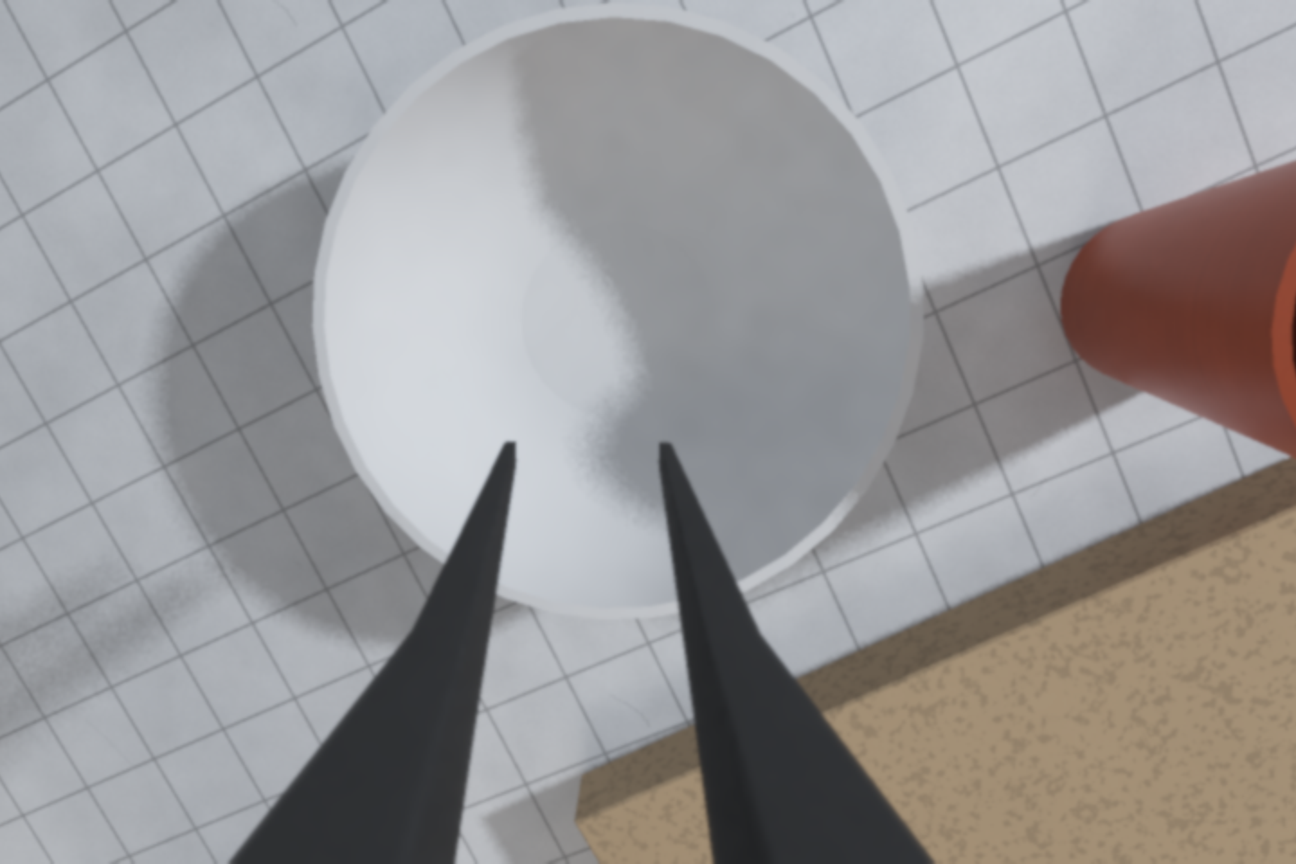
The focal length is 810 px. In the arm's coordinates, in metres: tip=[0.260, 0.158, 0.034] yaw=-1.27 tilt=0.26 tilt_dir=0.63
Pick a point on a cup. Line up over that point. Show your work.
Cup: at (1226, 306)
Spot straight below the gripper: (616, 385)
Offset right in the picture ≈ 0.117 m
Offset up in the picture ≈ 0.026 m
Picture right, in the arm's axes = (cos(yaw), sin(yaw)) = (cos(-1.27), sin(-1.27)) = (0.296, -0.955)
Picture up, in the arm's axes = (-sin(yaw), cos(yaw)) = (0.955, 0.296)
Move = offset right * picture right + offset up * picture up = 0.117 * (0.296, -0.955) + 0.026 * (0.955, 0.296) = (0.059, -0.104) m
Goal = tip + move = (0.260, 0.158) + (0.059, -0.104) = (0.319, 0.054) m
Distance to move = sqrt(0.059^2 + (-0.104)^2) = 0.120 m
Already lined up (within 0.02 m)? 0.120 >= 0.02, so no
